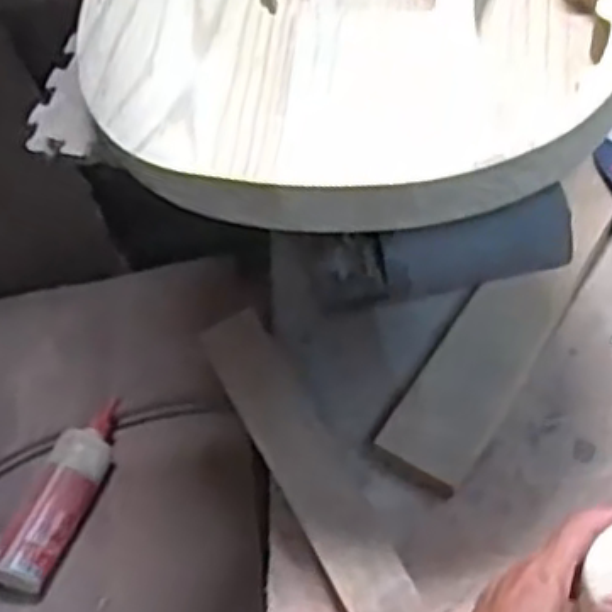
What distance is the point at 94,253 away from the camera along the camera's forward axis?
1472 millimetres

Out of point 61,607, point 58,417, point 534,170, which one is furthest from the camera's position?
point 58,417

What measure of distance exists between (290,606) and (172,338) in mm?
645

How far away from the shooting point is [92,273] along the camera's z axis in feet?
4.90

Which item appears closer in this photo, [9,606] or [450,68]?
[450,68]

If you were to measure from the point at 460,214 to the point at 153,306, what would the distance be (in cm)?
83.4

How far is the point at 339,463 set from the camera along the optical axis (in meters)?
0.78

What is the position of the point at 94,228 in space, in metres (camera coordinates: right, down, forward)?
(-0.284, -0.106, 1.434)

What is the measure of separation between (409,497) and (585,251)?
0.25 meters

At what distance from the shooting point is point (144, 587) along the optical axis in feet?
3.76

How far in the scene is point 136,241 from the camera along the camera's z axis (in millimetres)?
1482

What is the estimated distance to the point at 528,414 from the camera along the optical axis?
30.51 inches

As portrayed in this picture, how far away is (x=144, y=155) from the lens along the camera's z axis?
22.80 inches

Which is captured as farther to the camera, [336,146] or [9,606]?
[9,606]

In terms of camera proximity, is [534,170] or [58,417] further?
[58,417]

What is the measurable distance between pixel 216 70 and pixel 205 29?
36 mm

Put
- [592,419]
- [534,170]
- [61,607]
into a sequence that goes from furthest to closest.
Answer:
[61,607], [592,419], [534,170]

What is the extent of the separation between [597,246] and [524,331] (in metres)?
0.11

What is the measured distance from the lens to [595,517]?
1.840 feet

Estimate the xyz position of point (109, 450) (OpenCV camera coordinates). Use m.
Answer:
(-0.228, 0.170, 1.241)

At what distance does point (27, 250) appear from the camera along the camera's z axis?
4.731ft

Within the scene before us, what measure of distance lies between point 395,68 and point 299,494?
332mm

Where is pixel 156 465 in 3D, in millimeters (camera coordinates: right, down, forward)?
(-170, 185, 1213)
